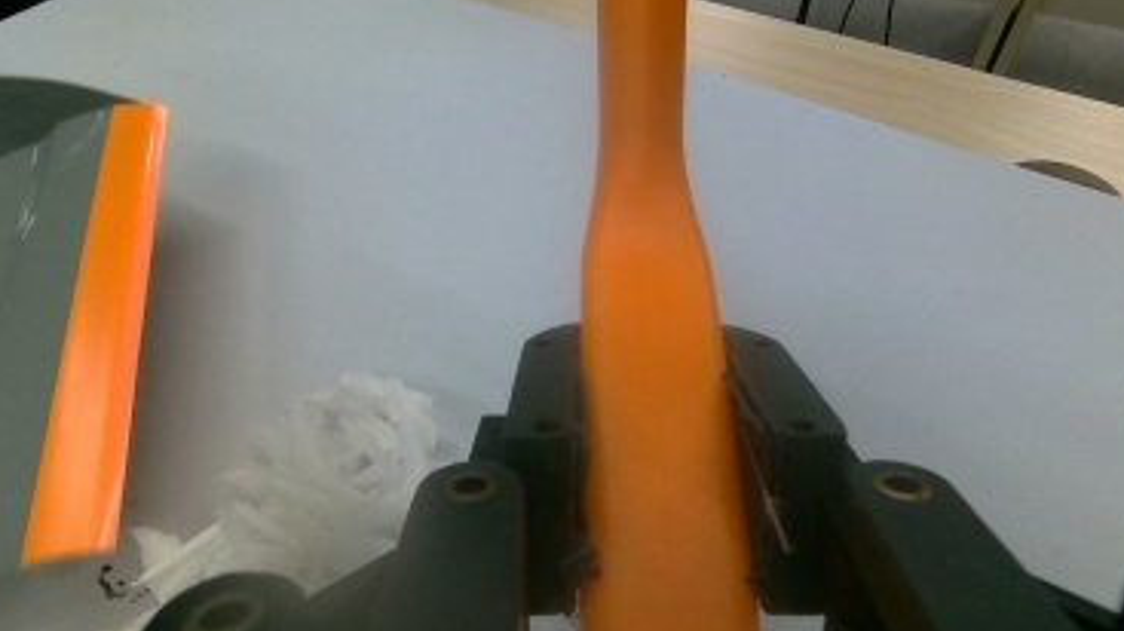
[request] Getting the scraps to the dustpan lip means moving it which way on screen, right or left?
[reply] left
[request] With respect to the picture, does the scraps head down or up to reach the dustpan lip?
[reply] up
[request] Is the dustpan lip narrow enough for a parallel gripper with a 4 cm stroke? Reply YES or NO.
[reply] YES
